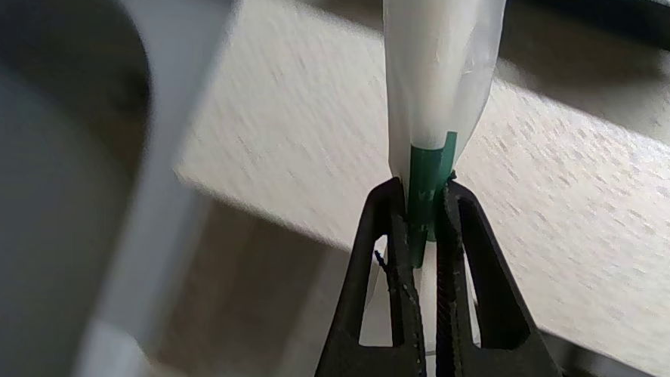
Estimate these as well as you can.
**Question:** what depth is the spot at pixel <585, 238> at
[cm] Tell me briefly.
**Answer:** The depth is 27.2cm.

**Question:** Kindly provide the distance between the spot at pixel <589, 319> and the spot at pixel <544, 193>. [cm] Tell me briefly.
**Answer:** roughly 7.7cm

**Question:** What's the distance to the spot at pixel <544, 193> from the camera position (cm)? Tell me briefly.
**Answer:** Close to 27.7cm.

